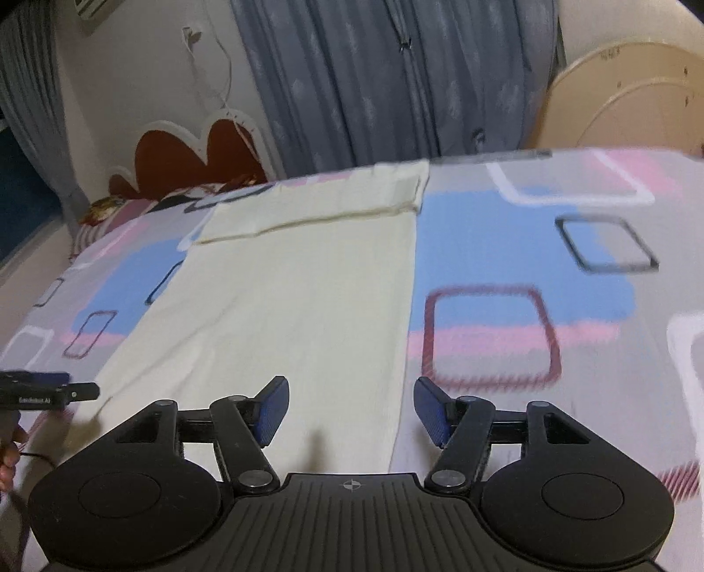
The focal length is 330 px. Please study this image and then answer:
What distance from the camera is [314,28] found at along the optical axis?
955mm

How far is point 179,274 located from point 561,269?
0.506 meters

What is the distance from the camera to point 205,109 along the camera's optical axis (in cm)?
134.8

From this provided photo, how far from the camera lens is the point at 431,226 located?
1.241 feet

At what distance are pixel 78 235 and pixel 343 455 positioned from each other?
6.671 feet

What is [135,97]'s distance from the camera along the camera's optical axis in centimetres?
130.8

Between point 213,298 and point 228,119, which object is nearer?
point 213,298

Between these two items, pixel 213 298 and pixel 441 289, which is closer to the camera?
pixel 441 289

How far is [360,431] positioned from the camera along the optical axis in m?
0.209

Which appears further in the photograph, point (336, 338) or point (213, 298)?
point (213, 298)

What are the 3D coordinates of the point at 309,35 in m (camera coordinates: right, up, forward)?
(-0.176, 1.085, 0.979)

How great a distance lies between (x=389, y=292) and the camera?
0.306 meters

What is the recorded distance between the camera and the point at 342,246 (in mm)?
393

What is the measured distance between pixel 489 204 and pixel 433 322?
0.222 meters

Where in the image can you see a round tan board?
(629,97)

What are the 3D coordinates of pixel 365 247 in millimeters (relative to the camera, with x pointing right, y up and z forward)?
(15, 66, 377)

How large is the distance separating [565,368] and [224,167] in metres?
1.730

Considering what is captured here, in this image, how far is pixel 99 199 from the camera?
163.2cm
